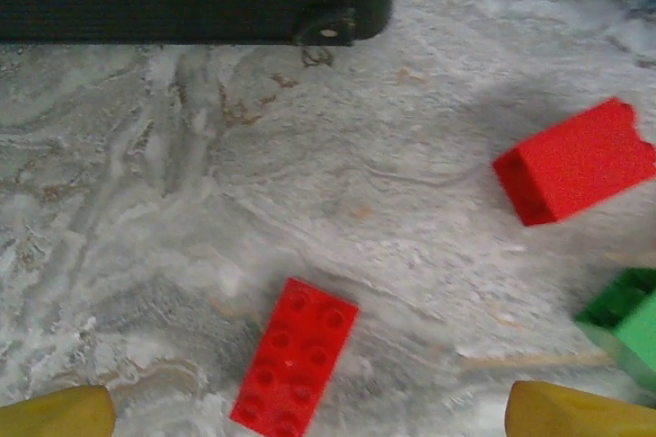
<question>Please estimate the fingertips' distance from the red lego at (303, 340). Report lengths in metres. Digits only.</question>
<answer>0.084</answer>
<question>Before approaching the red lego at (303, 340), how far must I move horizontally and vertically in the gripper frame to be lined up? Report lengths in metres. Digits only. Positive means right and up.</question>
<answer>-0.001, -0.040</answer>
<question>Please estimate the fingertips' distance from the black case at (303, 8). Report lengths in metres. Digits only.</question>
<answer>0.138</answer>
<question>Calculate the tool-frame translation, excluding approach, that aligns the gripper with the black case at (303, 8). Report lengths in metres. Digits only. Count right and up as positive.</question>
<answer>-0.002, 0.080</answer>
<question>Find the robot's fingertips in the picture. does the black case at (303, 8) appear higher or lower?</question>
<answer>higher</answer>
